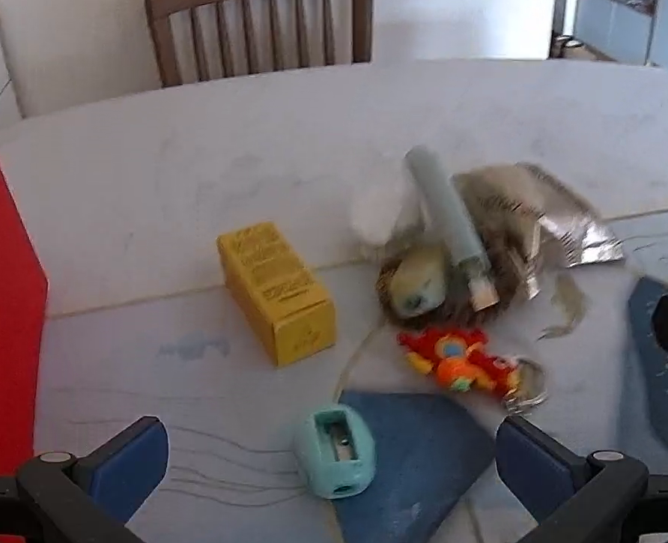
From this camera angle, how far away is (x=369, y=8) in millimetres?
1042

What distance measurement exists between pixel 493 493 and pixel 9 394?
206 mm

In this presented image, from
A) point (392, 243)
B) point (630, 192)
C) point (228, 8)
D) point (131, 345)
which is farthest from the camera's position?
point (228, 8)

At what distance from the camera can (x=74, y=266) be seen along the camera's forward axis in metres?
0.317

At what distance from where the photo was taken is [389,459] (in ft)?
0.708

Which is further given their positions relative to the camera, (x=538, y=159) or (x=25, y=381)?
(x=538, y=159)

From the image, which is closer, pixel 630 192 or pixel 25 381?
pixel 25 381

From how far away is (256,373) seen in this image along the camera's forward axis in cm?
25.2

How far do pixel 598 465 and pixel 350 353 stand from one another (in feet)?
0.577

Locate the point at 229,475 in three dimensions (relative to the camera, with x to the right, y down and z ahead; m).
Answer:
(-0.042, 0.081, 0.212)

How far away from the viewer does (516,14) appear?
48.66 inches

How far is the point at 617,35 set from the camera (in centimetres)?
243.1

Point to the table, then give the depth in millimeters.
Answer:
(489, 105), 466 millimeters

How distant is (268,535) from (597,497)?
0.488 feet

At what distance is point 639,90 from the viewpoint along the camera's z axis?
51.3cm

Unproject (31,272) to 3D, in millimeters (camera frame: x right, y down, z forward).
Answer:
(-163, -1, 273)

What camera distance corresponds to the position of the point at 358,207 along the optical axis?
0.308 metres

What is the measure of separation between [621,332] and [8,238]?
0.314 m
